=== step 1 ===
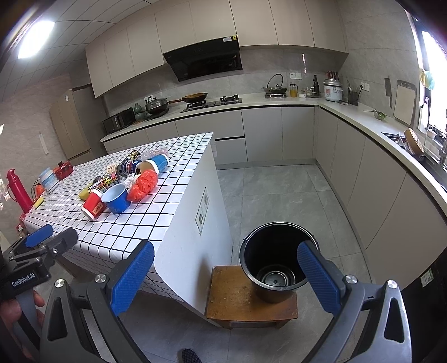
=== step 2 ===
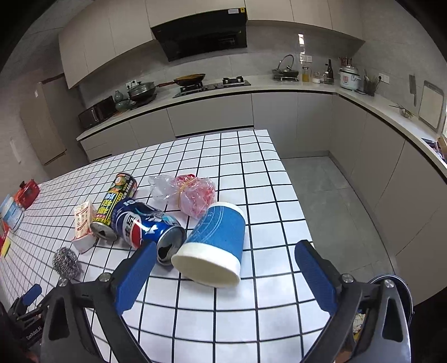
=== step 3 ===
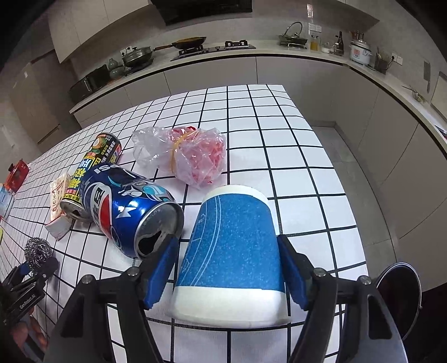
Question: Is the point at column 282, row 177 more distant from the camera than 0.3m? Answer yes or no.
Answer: No.

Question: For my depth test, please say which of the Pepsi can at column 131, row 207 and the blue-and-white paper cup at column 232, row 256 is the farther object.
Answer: The Pepsi can.

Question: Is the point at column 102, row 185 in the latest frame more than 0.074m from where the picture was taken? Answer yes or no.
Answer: Yes.

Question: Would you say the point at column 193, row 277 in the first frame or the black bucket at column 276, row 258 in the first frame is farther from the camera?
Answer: The black bucket at column 276, row 258 in the first frame.

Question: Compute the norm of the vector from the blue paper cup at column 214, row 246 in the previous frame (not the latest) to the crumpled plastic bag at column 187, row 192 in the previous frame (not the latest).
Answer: 0.104m.

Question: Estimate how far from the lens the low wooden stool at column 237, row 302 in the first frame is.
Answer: 0.579m.

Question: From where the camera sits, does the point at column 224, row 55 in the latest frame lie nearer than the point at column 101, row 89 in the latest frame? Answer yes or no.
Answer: Yes.

